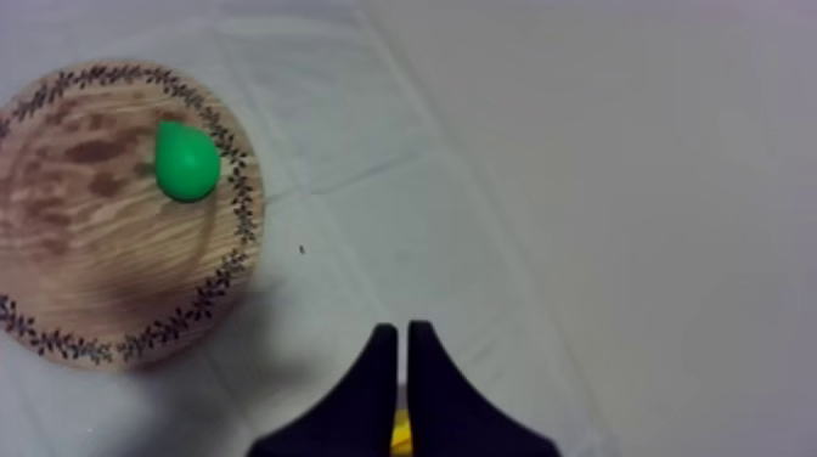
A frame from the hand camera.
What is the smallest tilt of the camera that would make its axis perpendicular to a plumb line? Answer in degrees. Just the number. 56
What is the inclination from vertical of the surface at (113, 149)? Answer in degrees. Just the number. 88
